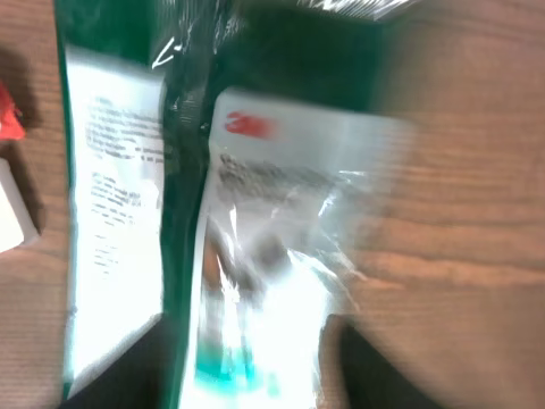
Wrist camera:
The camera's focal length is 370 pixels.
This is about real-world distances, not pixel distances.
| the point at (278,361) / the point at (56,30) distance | 257 millimeters |
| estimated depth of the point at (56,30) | 220 millimeters |
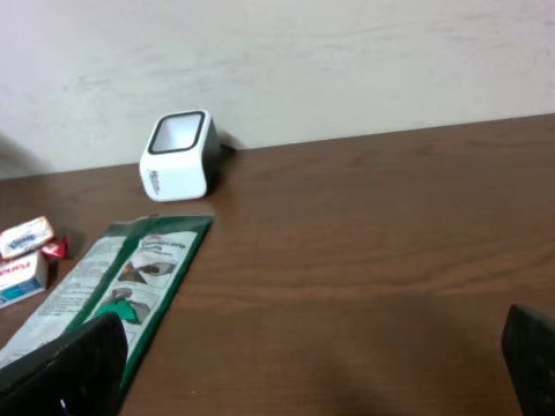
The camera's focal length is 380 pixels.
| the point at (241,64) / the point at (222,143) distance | 136 millimeters |
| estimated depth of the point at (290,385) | 261 millimeters |
